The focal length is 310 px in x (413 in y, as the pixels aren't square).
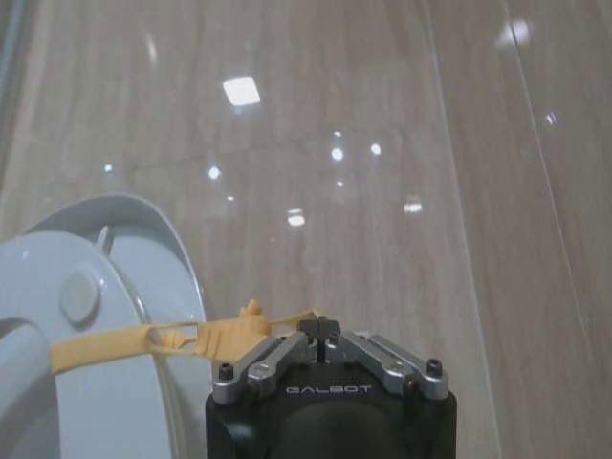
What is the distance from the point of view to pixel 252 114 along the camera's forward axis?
28.25 inches

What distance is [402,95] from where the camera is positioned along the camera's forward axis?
657 mm

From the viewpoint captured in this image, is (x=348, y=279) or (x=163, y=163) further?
(x=163, y=163)

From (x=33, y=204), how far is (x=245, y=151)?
55.1 centimetres

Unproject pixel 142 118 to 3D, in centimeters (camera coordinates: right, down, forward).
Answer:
(-41.3, -22.1, 77.0)

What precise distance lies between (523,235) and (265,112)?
1.765ft

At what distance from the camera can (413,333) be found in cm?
54.6

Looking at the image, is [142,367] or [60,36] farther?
[60,36]

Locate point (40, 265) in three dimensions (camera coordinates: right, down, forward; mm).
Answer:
(-214, 17, 247)

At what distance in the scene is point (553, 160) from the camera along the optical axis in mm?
312

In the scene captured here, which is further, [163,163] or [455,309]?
[163,163]

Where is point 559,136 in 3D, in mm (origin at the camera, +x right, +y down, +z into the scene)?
(247, -74, 301)

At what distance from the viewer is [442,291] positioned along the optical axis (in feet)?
1.807

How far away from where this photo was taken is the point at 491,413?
19.20 inches

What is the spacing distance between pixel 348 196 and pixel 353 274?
4.78 inches

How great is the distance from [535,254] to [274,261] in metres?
0.427

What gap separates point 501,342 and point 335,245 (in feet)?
0.983

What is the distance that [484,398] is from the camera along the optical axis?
49.6 cm

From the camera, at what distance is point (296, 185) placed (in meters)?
0.659

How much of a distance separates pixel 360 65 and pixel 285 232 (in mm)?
330

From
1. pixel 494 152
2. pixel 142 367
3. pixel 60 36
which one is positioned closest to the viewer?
pixel 142 367

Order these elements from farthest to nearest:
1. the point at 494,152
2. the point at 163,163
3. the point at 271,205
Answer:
the point at 163,163
the point at 271,205
the point at 494,152

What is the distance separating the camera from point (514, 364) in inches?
16.12
